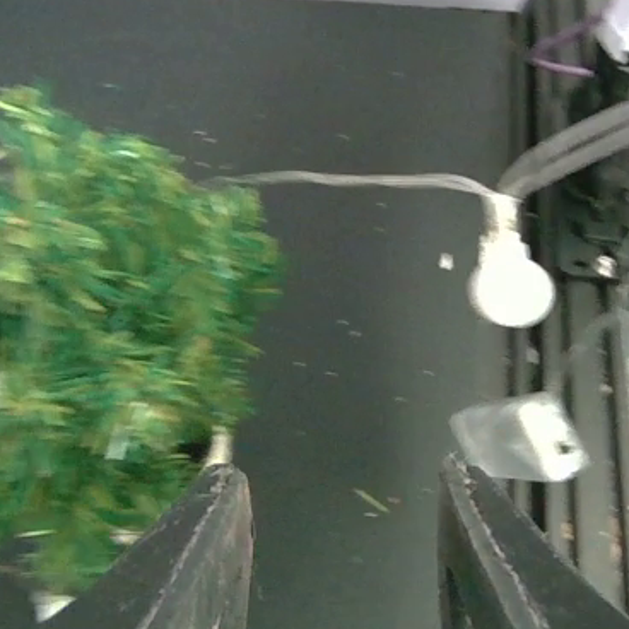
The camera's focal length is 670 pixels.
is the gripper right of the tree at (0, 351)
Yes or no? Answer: yes
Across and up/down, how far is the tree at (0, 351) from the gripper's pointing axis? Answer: left by 11.7 cm, down by 5.0 cm
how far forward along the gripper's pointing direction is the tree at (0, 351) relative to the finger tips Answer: 11.6 cm
